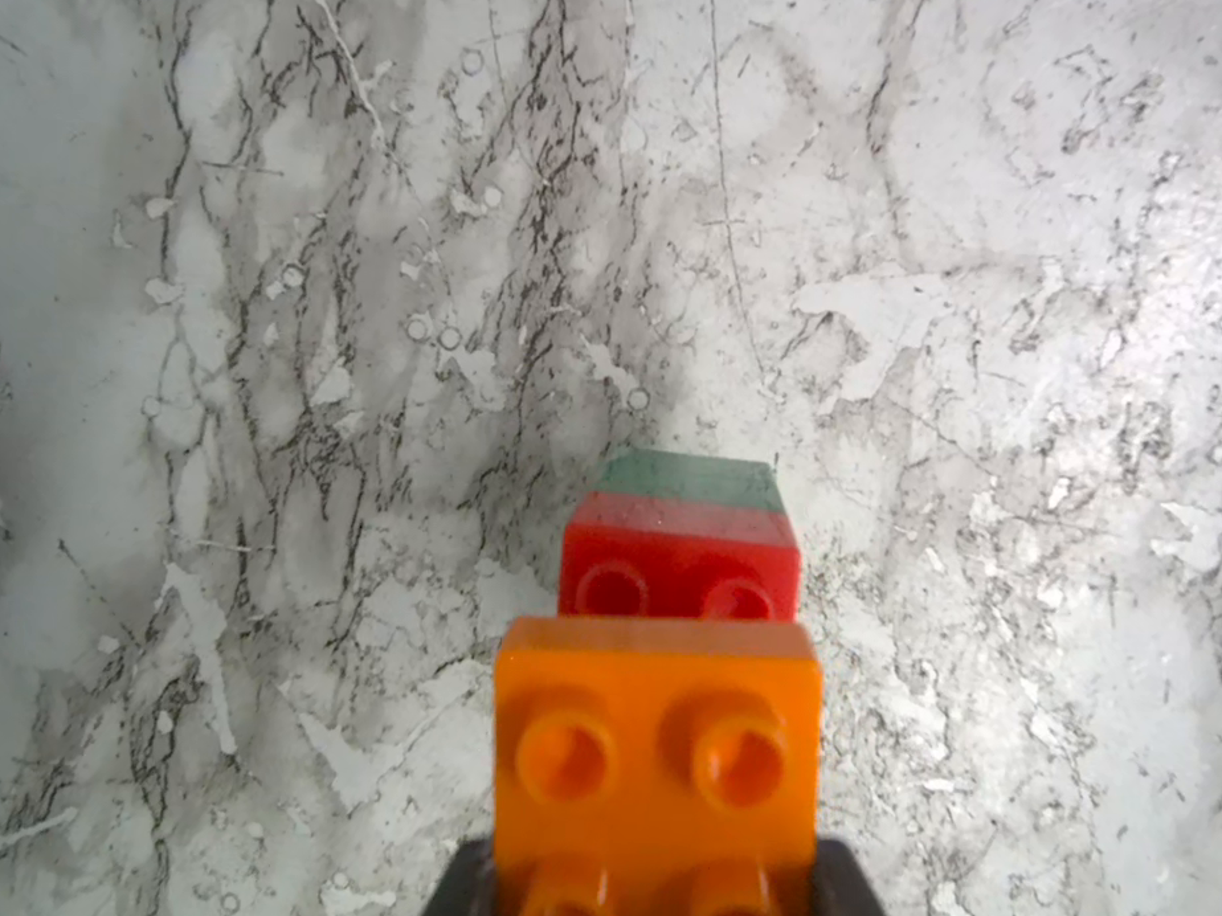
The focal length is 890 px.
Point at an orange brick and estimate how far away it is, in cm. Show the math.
Location: (656, 719)
Edges: (502, 887), (806, 889)
Span in the image = √((806 − 502)² + (889 − 887)²) = 304 px
Real span ≈ 2.8 cm
Depth = focal length × real span / span in the image = 890 × 2.8 / 304 = 8.2 cm
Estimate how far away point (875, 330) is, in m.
0.192
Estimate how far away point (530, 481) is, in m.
0.198
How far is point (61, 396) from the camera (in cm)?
19.8
